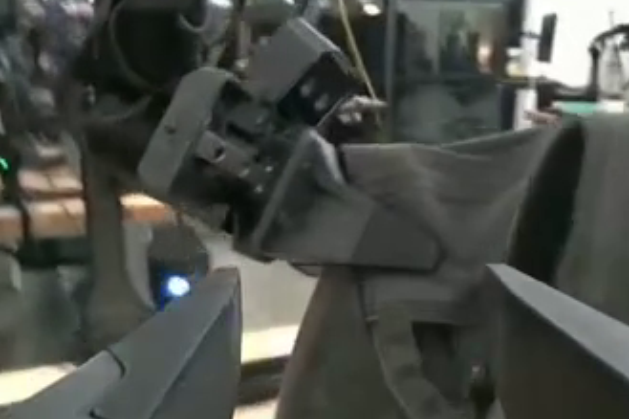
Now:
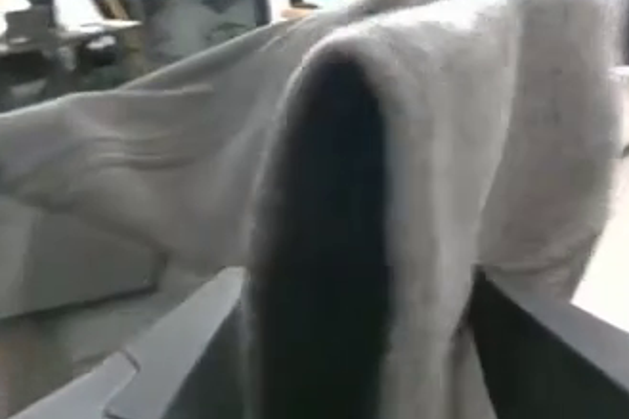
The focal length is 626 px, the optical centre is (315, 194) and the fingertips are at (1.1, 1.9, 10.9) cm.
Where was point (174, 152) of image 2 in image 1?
[461, 193]
